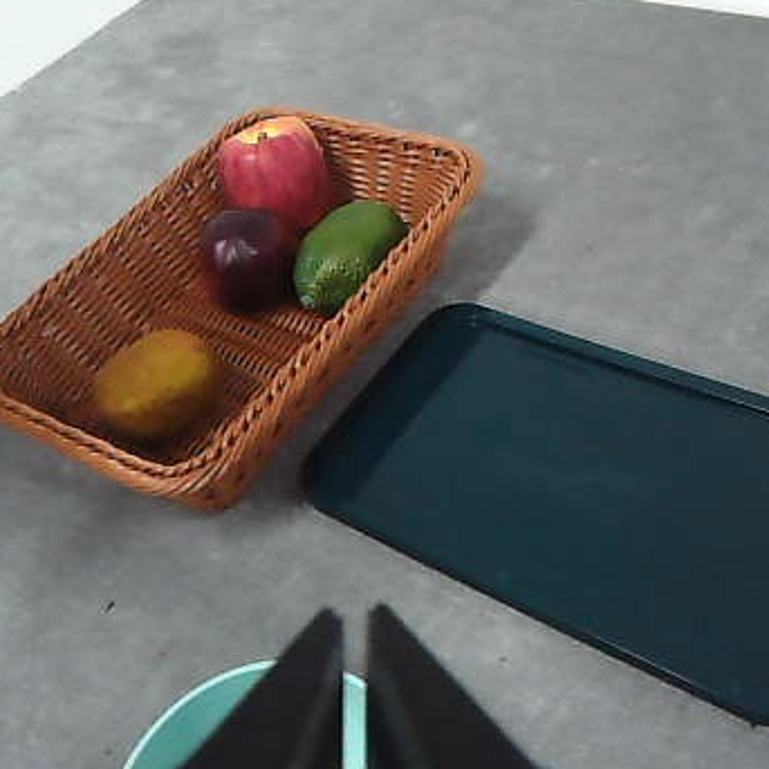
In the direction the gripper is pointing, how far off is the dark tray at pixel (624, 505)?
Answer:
13.0 inches.
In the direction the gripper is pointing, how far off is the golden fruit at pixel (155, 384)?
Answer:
15.7 inches.
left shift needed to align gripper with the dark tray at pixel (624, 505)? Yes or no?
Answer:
No.
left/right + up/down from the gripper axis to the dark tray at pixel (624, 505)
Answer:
Right 5.2 inches and down 6.0 inches.
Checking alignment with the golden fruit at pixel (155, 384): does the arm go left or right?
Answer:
Left.
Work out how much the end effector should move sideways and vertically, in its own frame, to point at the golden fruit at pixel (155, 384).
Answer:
Left 4.1 inches and down 4.5 inches.
